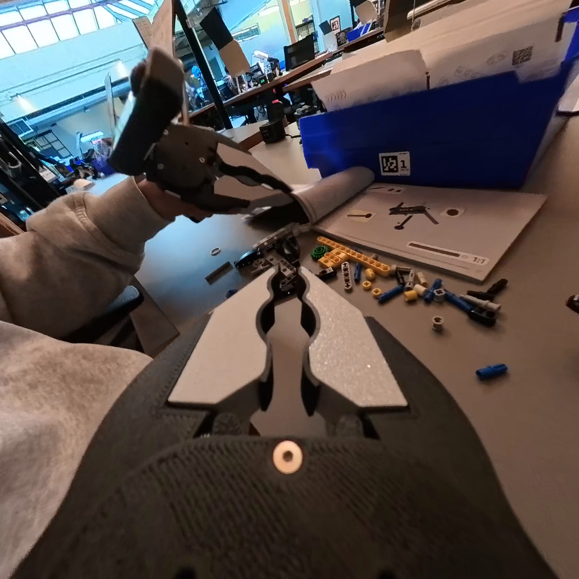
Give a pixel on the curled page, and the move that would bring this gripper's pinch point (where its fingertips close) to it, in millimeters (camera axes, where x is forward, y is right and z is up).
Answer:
(332, 191), offset (165, 56, 114)

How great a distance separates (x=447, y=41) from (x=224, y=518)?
339mm

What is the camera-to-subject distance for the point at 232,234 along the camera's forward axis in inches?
15.76

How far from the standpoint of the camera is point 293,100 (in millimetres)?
3037

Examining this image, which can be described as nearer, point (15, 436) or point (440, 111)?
point (15, 436)

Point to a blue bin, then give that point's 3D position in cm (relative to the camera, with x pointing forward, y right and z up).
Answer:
(438,137), at (25.9, 15.9, 16.1)

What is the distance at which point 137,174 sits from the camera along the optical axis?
24.3 cm

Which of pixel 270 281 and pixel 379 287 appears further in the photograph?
pixel 379 287

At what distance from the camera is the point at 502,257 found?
19.6 cm

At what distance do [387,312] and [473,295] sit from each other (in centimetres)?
6.1

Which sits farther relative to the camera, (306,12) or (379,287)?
(306,12)

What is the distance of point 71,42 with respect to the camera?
444.3cm

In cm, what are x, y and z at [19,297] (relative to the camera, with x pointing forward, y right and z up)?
(26.1, -29.0, -0.9)

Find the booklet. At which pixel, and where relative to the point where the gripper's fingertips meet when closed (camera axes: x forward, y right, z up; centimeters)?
(438,225), offset (9.0, 14.9, 4.9)

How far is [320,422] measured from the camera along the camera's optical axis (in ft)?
0.51

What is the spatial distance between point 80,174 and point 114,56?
15.366 feet

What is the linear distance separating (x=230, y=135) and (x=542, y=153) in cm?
105.9

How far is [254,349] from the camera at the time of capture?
0.261 ft

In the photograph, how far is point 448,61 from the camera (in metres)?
0.21

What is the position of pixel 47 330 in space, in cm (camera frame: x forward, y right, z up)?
(29.2, -29.1, -5.0)

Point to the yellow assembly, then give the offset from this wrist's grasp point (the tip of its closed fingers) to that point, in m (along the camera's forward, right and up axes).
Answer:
(351, 255), offset (0.096, 0.063, 0.020)
